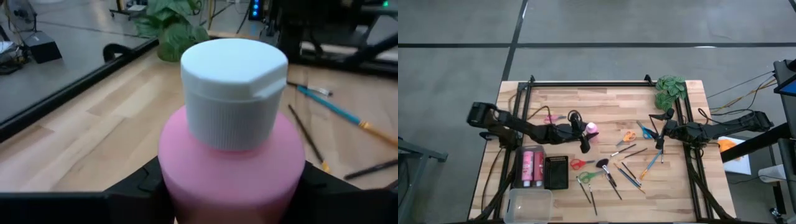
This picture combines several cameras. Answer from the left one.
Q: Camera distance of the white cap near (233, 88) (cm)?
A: The camera is 4.5 cm from the white cap near (233, 88).
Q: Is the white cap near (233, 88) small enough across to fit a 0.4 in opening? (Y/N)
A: N.
